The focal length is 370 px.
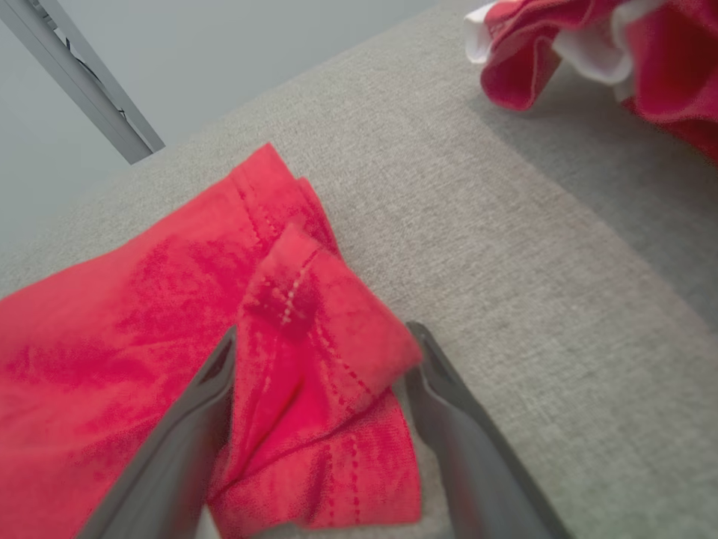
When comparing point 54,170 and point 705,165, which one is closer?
point 705,165

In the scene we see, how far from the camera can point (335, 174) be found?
0.497 ft

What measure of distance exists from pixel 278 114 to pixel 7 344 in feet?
0.552

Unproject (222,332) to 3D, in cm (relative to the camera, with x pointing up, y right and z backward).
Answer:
(-1.7, -3.9, -9.9)

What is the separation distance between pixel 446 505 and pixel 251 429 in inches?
1.72

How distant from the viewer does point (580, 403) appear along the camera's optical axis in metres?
0.079

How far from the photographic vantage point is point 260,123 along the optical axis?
0.695 feet

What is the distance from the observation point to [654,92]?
84 mm

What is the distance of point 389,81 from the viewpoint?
193 mm

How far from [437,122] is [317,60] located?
44.7 cm

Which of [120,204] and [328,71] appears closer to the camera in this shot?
[120,204]

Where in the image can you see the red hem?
(320, 360)

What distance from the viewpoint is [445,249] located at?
11.3cm

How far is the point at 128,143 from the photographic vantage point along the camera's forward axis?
52.0cm

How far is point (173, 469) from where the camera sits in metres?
0.061

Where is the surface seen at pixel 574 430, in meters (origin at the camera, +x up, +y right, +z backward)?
(-0.033, 0.044, -0.076)

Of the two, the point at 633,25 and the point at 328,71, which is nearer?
the point at 633,25
